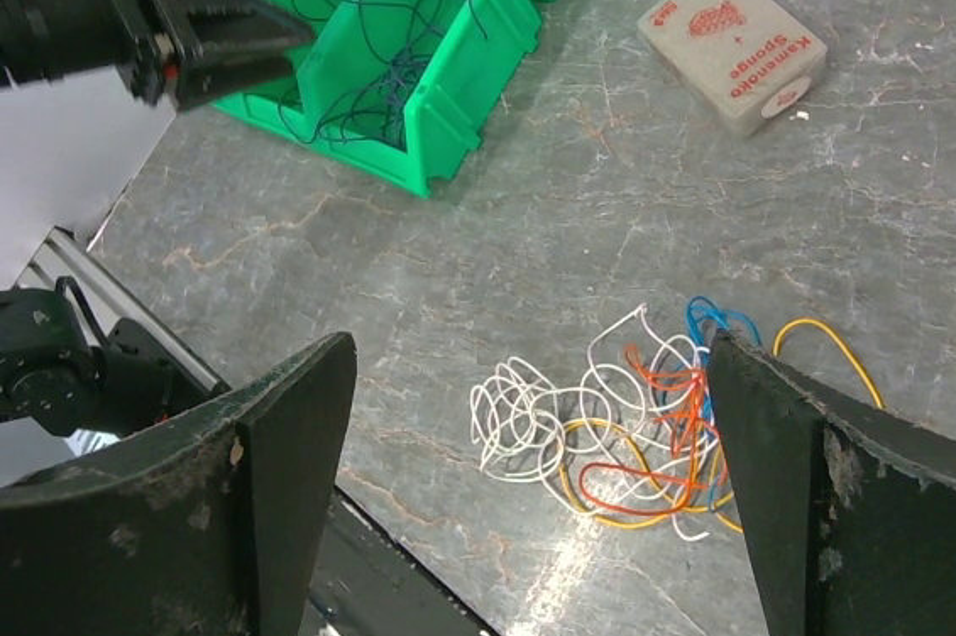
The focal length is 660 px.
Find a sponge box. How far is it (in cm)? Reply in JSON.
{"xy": [728, 39], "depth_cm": 40.6}
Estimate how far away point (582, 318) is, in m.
0.412
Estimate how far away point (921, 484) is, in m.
0.069
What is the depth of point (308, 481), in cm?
11.9
